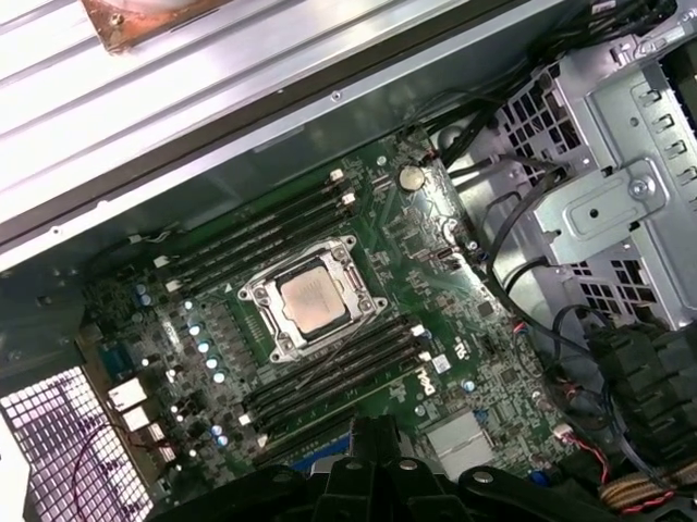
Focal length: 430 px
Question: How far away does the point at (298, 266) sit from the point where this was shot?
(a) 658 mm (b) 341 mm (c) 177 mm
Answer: b

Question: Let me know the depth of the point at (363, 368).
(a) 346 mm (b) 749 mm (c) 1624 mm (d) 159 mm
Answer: a

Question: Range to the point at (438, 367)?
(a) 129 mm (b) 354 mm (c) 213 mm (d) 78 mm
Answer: b

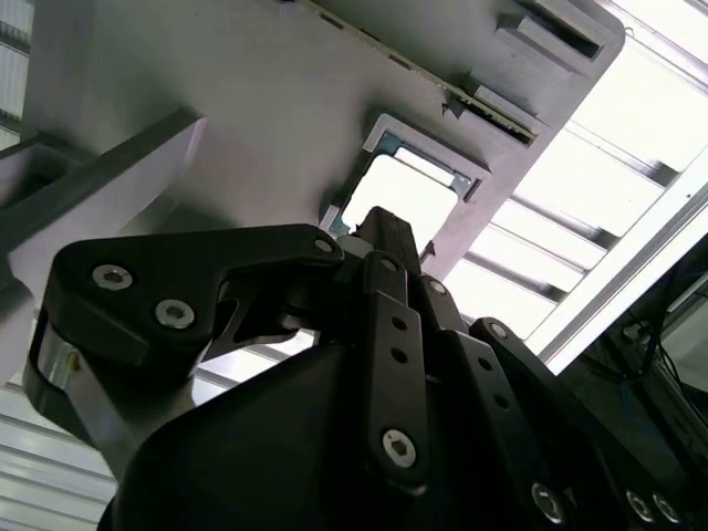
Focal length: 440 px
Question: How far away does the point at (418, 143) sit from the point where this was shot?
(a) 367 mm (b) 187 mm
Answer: b

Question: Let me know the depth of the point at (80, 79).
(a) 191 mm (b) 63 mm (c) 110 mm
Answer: a

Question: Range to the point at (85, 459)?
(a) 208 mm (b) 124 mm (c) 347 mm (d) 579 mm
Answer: c

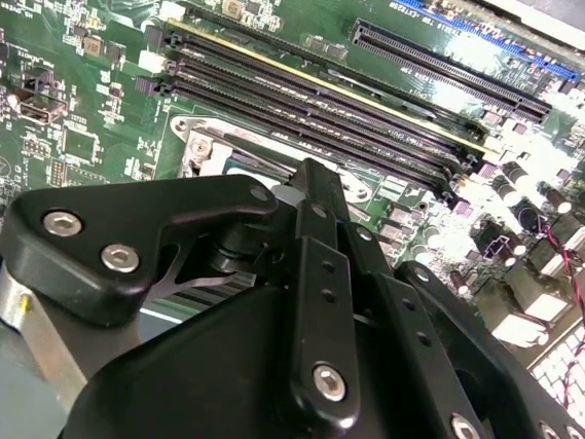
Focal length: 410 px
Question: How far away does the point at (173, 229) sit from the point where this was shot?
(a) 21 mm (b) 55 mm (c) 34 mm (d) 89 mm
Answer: d

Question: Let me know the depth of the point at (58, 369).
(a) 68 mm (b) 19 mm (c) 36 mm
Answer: a

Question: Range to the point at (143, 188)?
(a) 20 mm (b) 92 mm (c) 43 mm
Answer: b

